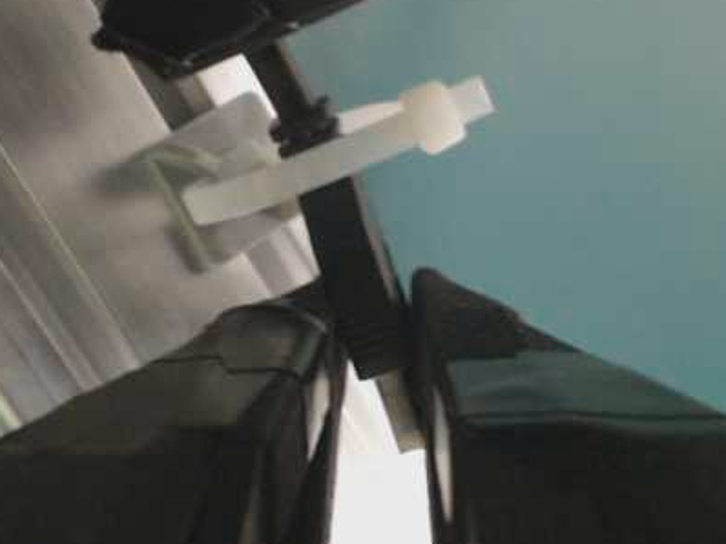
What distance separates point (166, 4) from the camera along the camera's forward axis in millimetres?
136

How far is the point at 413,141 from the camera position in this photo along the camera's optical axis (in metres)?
0.16

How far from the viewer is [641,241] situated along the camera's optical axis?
25.2 cm

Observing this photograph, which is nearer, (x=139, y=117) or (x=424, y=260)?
(x=139, y=117)

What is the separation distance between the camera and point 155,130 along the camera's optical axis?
167mm

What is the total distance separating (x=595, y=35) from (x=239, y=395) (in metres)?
0.18

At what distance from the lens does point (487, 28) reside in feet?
0.77

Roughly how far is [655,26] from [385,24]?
7.2cm

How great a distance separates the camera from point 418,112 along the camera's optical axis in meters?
0.16

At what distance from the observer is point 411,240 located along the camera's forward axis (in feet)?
0.73

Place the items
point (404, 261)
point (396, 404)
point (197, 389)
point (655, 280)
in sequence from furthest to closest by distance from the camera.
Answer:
point (655, 280) → point (404, 261) → point (396, 404) → point (197, 389)

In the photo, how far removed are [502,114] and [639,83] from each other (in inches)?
1.55

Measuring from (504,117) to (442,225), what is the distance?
0.03 meters

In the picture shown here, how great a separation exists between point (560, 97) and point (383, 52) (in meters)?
0.04

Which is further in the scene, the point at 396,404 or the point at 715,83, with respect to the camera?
the point at 715,83

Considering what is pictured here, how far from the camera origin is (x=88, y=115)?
16.2cm

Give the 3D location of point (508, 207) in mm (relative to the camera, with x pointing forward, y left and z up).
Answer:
(234, -29, 13)

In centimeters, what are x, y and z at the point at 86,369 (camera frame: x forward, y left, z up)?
(16.1, 3.7, -1.3)

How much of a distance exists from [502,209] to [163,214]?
0.284ft

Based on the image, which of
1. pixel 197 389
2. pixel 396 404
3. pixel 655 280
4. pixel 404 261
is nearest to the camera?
pixel 197 389

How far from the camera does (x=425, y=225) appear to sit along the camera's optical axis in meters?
0.22

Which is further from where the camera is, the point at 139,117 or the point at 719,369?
the point at 719,369

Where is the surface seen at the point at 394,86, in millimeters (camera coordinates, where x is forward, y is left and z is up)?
(222, -6, 35)
